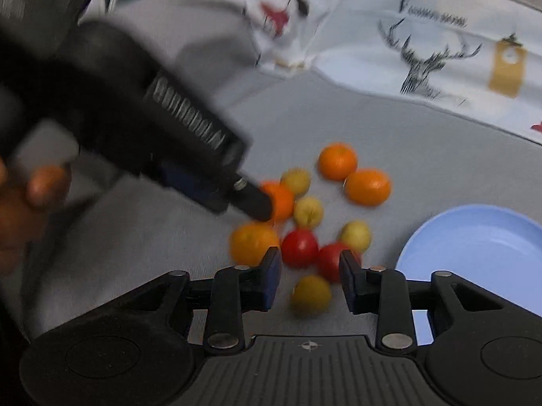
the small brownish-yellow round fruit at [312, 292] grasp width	1 in
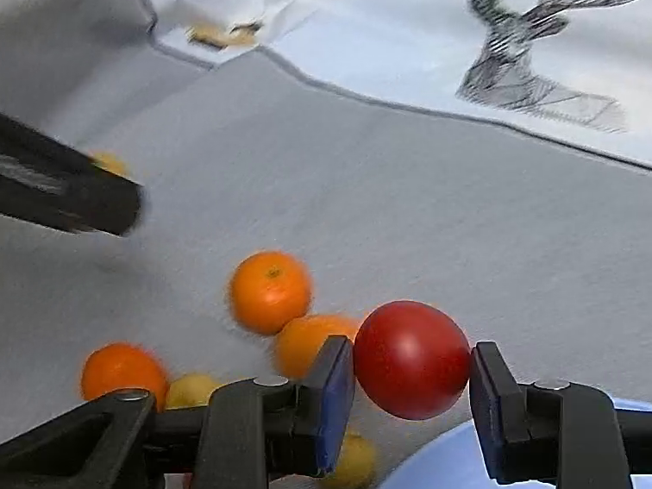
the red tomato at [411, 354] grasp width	1 in
